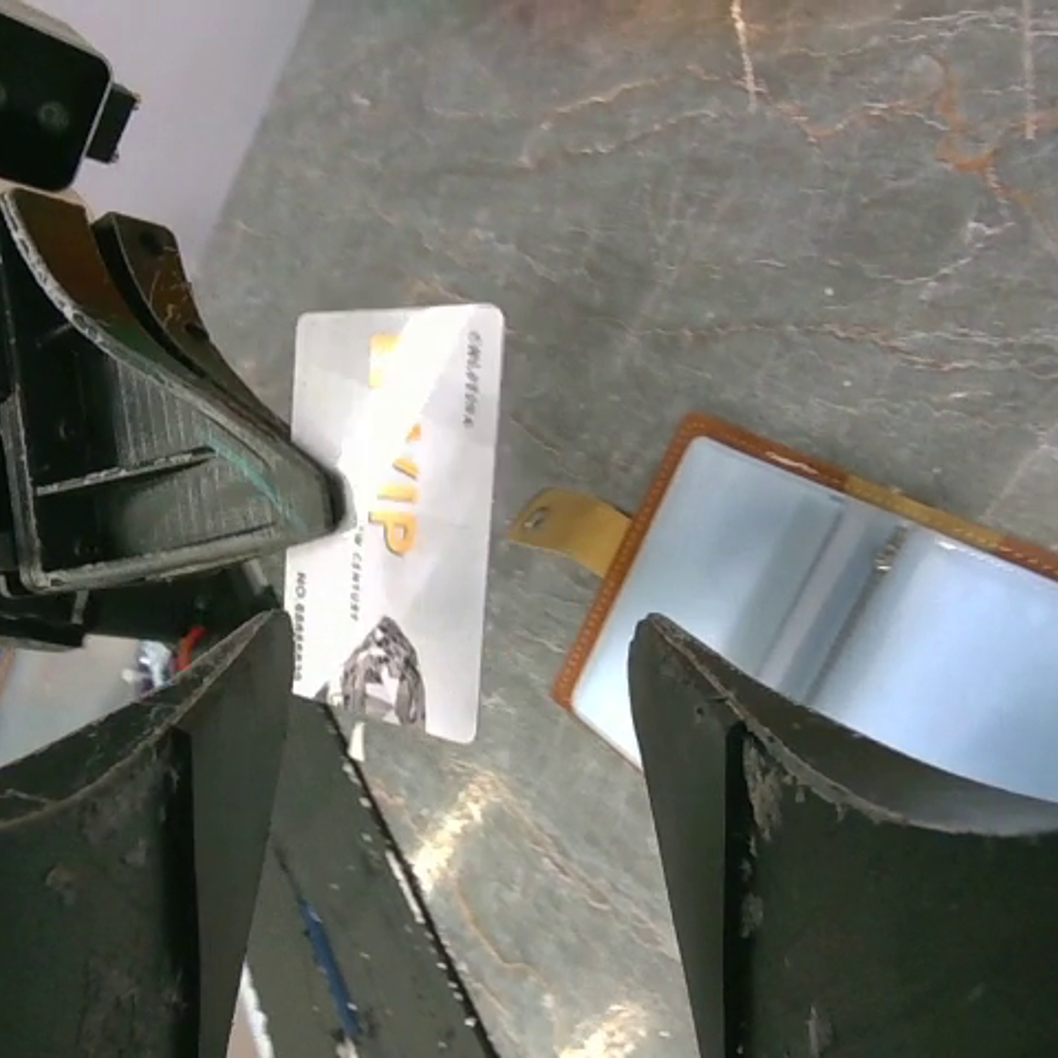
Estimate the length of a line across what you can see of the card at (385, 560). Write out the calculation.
Physical size ≈ 8.6 cm
Opposite edges: (376, 718), (401, 309)
Size in pixels = √((401 − 376)² + (718 − 309)²) = 410 px
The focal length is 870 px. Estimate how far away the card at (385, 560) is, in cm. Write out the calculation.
Distance = focal length × physical size ÷ size in pixels = 870 × 8.6 ÷ 410 = 18.2 cm
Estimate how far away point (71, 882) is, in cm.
6.6
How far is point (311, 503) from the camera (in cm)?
18.4
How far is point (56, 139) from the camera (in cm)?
24.2
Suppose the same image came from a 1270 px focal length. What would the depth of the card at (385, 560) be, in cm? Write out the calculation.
Distance = focal length × physical size ÷ size in pixels = 1270 × 8.6 ÷ 410 = 26.6 cm
